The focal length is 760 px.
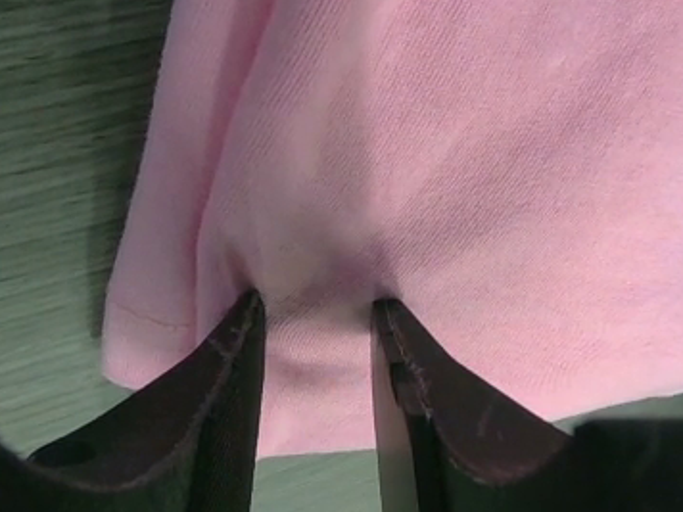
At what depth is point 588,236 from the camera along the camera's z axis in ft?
0.551

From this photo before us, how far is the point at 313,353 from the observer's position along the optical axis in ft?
0.530

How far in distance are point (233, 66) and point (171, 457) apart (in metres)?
0.068

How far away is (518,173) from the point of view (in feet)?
0.484

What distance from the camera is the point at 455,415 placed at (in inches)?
3.45

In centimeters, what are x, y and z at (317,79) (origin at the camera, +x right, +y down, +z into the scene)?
(-0.4, -2.8, 11.9)

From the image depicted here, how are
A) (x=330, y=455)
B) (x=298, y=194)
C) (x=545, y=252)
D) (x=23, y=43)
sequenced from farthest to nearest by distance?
(x=330, y=455) > (x=545, y=252) > (x=298, y=194) > (x=23, y=43)

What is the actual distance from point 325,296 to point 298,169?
0.108 feet

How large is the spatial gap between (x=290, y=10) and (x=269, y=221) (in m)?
0.039

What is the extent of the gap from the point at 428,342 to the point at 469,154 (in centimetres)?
4.1

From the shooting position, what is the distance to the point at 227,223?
13.4 cm

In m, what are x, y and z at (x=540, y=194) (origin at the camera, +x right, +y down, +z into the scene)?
(0.040, -0.013, 0.153)

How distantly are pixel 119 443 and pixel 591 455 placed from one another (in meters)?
0.053

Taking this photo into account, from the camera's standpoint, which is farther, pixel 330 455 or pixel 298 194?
pixel 330 455

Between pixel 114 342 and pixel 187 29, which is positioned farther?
pixel 114 342

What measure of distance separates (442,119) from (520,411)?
6.0cm

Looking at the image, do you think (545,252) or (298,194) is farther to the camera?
(545,252)

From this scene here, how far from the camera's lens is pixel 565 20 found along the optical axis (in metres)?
0.126

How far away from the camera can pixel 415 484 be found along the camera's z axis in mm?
78

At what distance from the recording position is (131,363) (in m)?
0.156

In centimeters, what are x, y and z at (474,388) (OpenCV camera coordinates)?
(1.7, 1.7, 9.7)

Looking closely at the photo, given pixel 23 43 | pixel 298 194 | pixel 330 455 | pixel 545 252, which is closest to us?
pixel 23 43

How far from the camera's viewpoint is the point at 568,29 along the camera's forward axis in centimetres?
12.8
